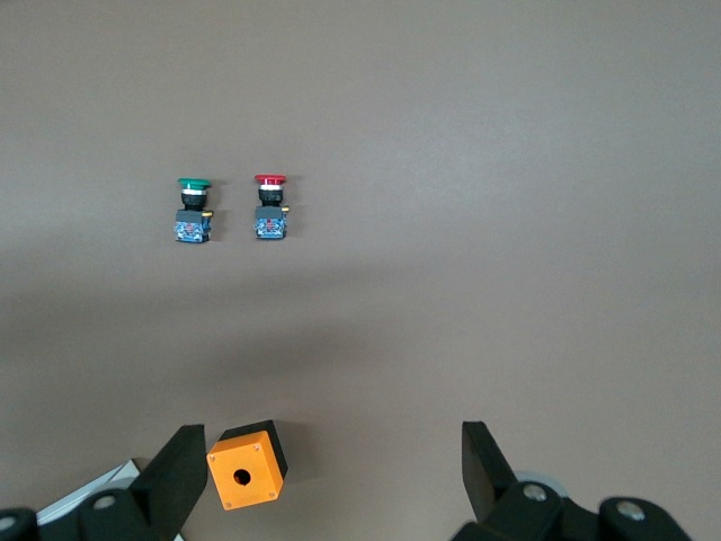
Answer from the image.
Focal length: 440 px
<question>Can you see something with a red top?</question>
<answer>Yes, there is a small device with a red top.</answer>
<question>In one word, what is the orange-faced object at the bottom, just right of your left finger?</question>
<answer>Box</answer>
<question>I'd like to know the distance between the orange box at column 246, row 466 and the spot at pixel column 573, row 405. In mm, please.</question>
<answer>429</answer>
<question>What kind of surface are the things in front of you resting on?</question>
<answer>A plain grey surface</answer>
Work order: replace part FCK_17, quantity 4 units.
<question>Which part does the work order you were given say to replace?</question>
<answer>Part FCK_17</answer>
